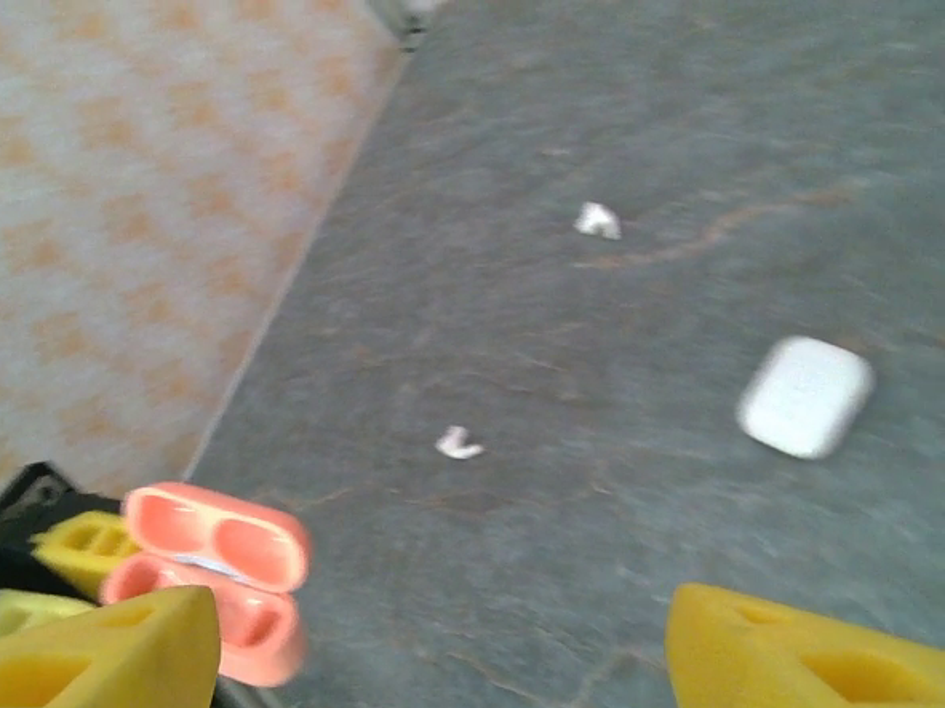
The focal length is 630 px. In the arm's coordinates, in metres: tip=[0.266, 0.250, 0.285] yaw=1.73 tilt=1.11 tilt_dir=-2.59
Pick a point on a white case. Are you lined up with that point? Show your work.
White case: pixel (806, 395)
Spot straight below the gripper: (810, 694)
Offset right in the picture ≈ 0.037 m
Offset up in the picture ≈ 0.131 m
Picture right, in the arm's axes = (cos(yaw), sin(yaw)) = (cos(1.73), sin(1.73)) = (-0.159, 0.987)
Picture up, in the arm's axes = (-sin(yaw), cos(yaw)) = (-0.987, -0.159)
Move = offset right × picture right + offset up × picture up = 0.037 × (-0.159, 0.987) + 0.131 × (-0.987, -0.159) = (-0.135, 0.016) m
Goal = tip + move = (0.266, 0.250) + (-0.135, 0.016) = (0.131, 0.266) m
Length of the move = √((-0.135)² + 0.016²) = 0.136 m
Lined up (within 0.02 m)? 0.136 ≥ 0.02, so no
